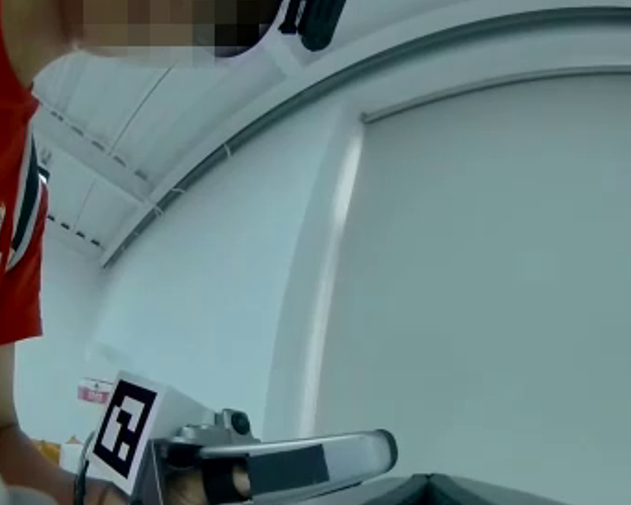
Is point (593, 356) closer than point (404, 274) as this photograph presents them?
Yes

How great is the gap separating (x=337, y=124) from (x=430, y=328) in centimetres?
100.9

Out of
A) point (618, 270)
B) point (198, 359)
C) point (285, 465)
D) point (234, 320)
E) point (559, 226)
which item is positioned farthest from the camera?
point (198, 359)

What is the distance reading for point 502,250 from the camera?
2.113 feet

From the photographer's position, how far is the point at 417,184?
0.98 meters

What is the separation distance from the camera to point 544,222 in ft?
1.99

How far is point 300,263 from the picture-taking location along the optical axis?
0.90 metres

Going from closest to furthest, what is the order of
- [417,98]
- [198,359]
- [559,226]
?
[559,226] → [198,359] → [417,98]

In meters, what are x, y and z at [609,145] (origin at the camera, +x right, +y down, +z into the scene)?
(0.876, -0.446, 0.601)

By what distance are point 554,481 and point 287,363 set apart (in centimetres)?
71.8

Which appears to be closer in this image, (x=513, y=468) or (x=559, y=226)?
(x=513, y=468)

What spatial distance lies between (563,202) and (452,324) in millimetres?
492

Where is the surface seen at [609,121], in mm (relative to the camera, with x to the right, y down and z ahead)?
(941, -577, 647)

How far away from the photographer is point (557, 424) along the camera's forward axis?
34.1cm

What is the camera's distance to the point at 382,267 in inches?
34.23

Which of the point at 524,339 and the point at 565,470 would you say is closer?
the point at 565,470

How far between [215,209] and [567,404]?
5.797 feet

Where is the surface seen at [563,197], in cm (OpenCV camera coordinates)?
(67.0, -21.4, 61.3)

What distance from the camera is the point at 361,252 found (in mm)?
962

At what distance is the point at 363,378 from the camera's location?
2.310ft

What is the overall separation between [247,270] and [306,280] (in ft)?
0.89

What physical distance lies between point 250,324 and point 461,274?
63.7 cm

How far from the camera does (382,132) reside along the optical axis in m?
1.33
